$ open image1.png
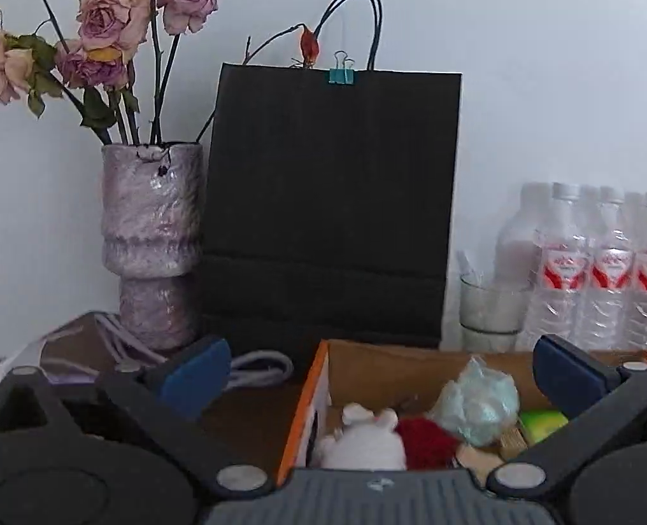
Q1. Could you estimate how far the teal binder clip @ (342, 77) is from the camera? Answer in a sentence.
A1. I'd say 440 mm.

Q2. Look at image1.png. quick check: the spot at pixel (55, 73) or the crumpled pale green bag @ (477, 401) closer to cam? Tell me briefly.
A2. Looks like the crumpled pale green bag @ (477, 401).

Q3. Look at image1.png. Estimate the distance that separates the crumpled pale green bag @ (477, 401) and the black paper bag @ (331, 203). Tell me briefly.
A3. Around 226 mm.

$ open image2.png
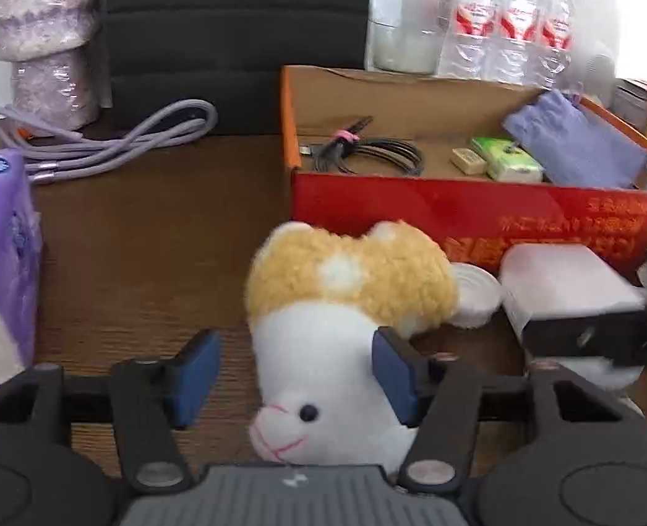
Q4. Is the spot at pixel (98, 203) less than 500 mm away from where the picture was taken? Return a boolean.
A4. True

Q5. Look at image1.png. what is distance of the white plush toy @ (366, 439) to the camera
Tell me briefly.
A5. Around 300 mm.

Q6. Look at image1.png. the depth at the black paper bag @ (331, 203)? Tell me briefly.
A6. Maybe 456 mm.

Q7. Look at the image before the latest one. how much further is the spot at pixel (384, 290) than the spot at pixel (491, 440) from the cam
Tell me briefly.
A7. 109 mm, approximately.

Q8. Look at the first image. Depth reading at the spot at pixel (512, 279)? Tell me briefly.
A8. About 533 mm from the camera.

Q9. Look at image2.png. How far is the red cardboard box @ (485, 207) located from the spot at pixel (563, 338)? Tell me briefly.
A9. roughly 89 mm

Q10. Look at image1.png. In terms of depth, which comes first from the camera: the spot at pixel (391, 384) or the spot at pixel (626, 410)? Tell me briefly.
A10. Looks like the spot at pixel (626, 410).

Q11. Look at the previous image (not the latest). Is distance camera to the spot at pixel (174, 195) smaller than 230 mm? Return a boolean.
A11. False

